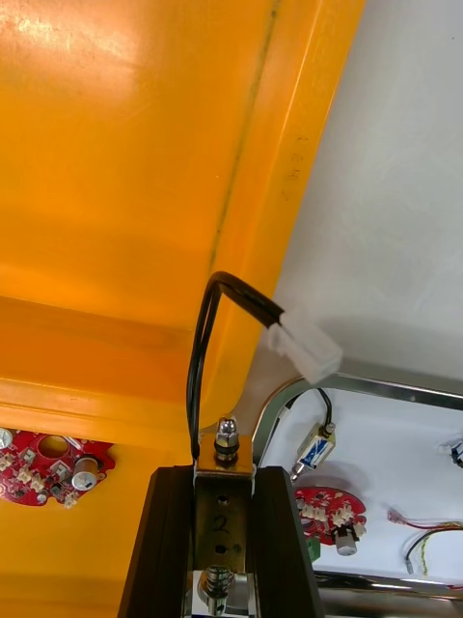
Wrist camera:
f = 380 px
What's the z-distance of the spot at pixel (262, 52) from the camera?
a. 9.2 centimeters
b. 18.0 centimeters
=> b.
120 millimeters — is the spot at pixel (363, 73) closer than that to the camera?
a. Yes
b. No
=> b.
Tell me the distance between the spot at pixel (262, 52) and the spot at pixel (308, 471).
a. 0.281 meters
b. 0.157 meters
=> a.
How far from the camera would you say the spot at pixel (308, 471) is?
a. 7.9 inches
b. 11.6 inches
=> b.
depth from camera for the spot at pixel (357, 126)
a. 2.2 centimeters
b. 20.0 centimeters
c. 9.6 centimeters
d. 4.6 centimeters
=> b.
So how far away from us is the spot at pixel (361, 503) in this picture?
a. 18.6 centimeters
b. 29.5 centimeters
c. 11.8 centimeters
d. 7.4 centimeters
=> b.
